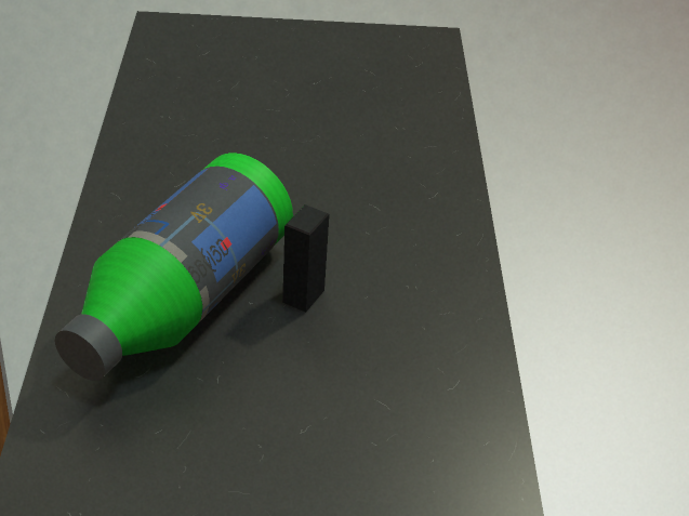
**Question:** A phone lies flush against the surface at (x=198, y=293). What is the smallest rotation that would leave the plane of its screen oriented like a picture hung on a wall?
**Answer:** 18°.

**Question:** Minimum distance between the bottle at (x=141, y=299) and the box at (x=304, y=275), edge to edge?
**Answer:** 1.6 centimeters.

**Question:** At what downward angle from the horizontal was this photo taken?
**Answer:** 41°.

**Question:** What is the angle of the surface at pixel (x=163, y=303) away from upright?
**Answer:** 29°.

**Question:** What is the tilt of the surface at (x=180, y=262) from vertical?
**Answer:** 55°.

